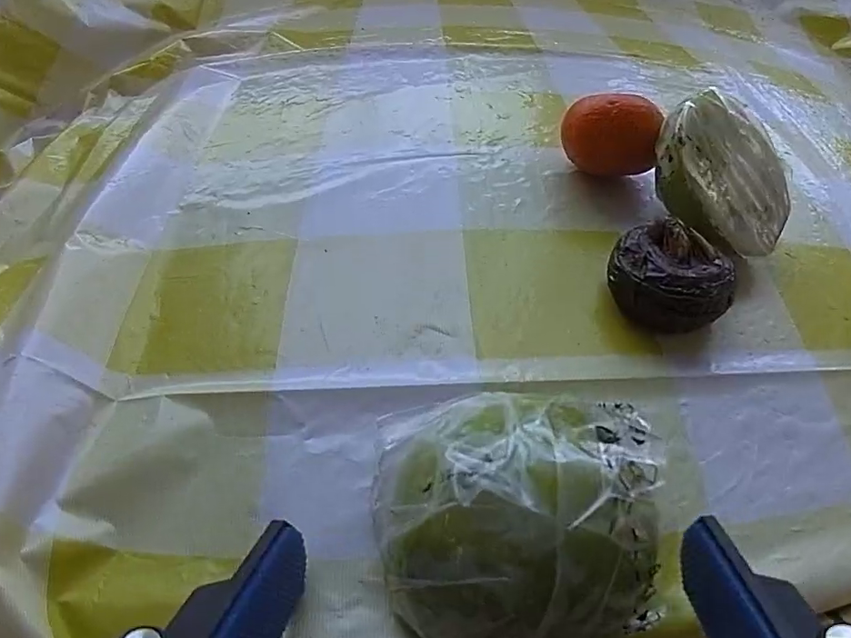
(1) A person stands in front of the camera, facing it. Which of their hands, right or left, is nearer to the dark brown bulb?
Solution: left
(2) If you stood opposite the camera facing the lens, which side is the dark brown bulb on, right or left?
Solution: left
